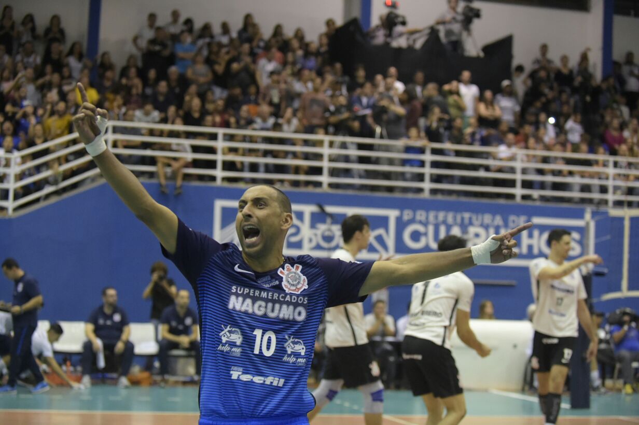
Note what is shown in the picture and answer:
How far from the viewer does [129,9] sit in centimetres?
2200

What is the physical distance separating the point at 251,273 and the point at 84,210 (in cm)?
1271

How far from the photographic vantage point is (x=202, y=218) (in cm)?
1689

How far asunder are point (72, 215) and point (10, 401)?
16.5 ft

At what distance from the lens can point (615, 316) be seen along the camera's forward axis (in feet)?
55.5

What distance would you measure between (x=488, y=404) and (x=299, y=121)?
7521mm

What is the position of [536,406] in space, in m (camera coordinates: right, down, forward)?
(3.47, 3.10, 13.62)

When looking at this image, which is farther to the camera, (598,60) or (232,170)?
(598,60)

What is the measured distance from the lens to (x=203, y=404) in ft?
13.5

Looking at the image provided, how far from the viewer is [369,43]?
70.7 feet

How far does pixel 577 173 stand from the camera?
1989 cm

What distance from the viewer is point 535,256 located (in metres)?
18.5

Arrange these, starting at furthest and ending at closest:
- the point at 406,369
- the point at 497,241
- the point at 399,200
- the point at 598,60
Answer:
the point at 598,60 > the point at 399,200 > the point at 406,369 > the point at 497,241

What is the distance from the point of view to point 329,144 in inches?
735

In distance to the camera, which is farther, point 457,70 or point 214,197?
point 457,70

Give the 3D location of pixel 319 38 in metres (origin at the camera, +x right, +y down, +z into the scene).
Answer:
(-0.01, -4.49, 21.86)

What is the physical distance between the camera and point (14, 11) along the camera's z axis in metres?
21.1

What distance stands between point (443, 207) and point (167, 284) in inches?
243

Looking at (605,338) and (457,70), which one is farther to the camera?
(457,70)

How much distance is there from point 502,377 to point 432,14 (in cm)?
1263

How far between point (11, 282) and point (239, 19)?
10446 millimetres

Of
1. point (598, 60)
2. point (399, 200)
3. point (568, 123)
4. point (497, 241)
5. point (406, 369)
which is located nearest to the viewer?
point (497, 241)

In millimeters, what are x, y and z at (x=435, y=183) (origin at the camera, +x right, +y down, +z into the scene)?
(2582, -650, 18859)
